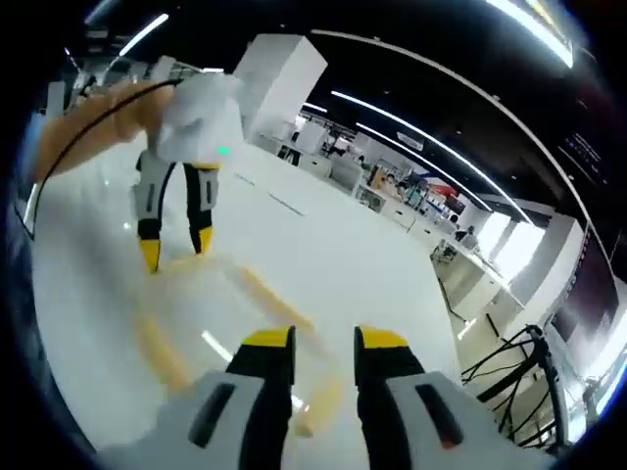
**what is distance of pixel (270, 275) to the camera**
Maybe 34.6 centimeters.

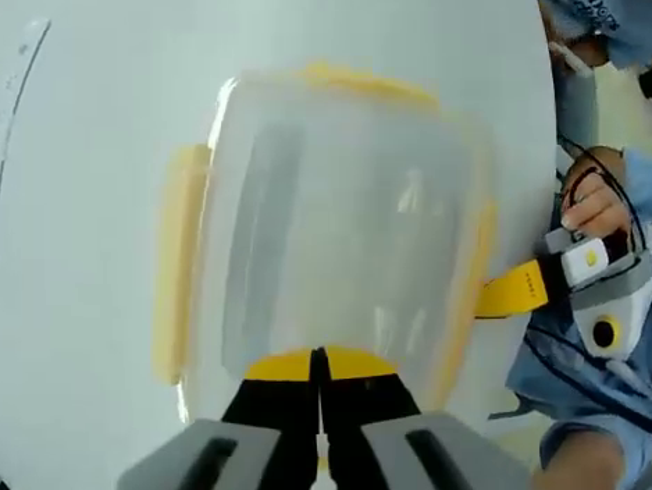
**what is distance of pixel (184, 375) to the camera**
Maybe 20.6 centimeters.

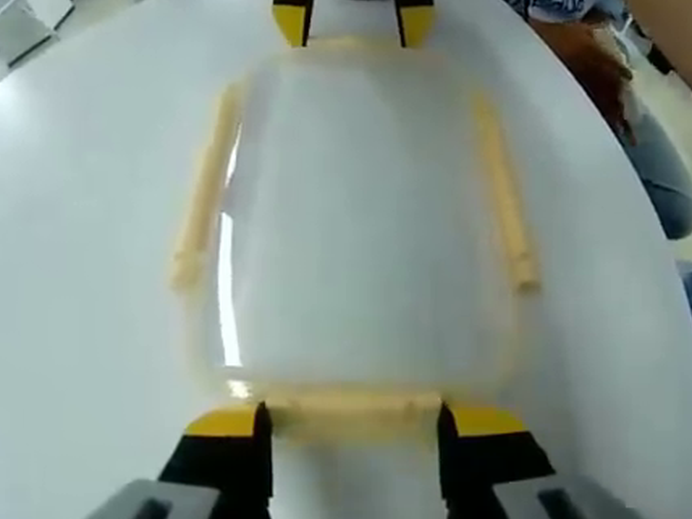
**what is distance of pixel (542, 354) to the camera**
Maybe 12.6 centimeters.

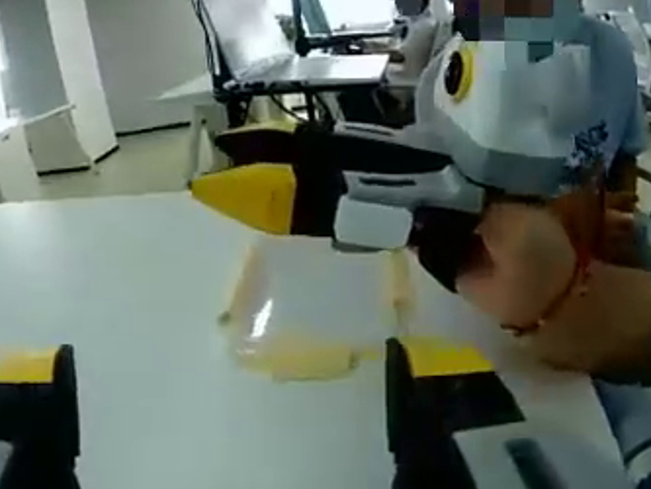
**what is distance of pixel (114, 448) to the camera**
Maybe 22.7 centimeters.

